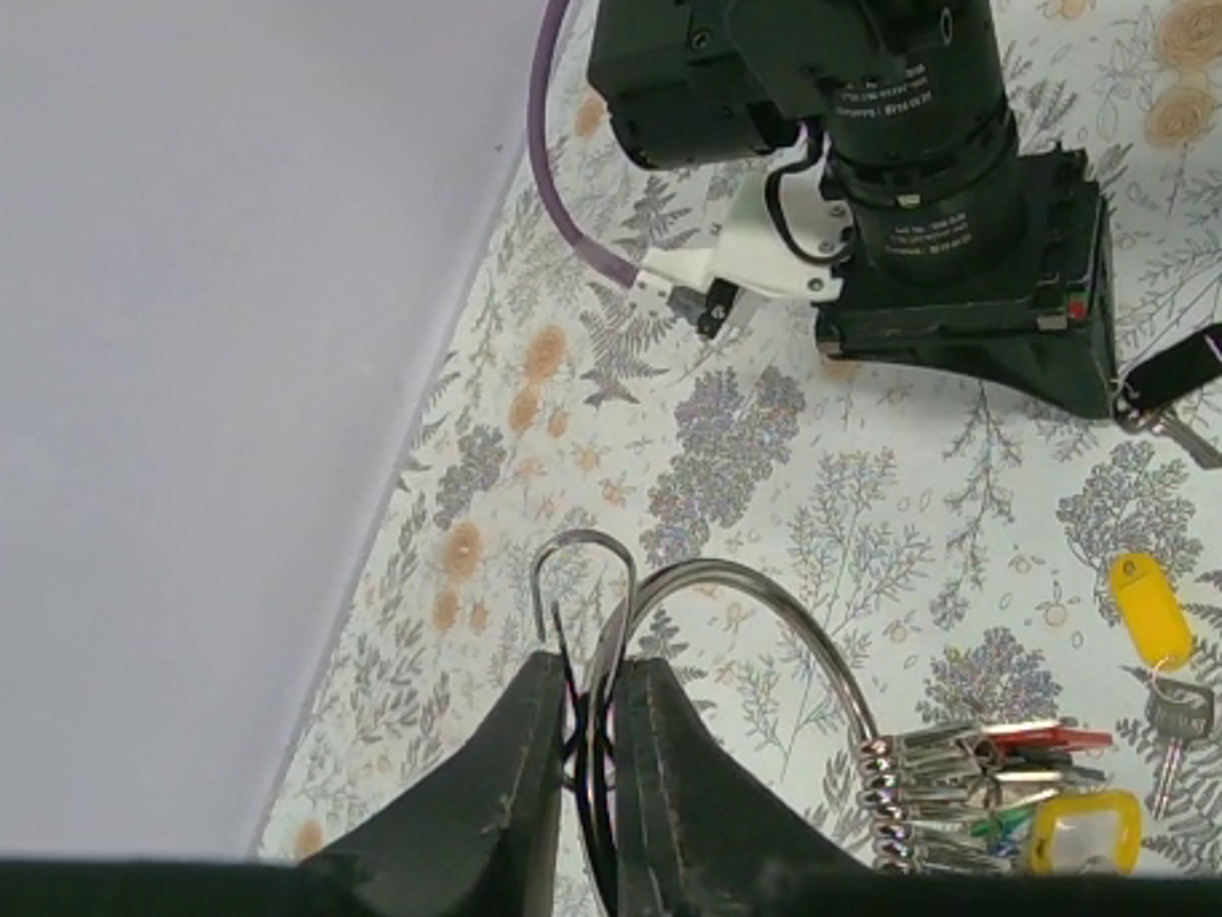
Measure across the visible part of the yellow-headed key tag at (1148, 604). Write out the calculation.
True size ≈ 4.8 cm
Edge pixels: (1126, 555), (1176, 667)
Size in pixels = sqrt((1176 - 1126)^2 + (667 - 555)^2) = 123 px
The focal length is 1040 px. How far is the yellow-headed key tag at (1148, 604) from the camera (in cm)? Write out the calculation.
Depth = focal length * true size / size in pixels = 1040 * 4.8 / 123 = 40.6 cm
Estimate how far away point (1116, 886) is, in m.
0.033
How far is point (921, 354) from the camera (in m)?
0.410
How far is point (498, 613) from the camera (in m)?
0.681
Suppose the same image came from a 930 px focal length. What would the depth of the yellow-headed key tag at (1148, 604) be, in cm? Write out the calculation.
Depth = focal length * true size / size in pixels = 930 * 4.8 / 123 = 36.3 cm
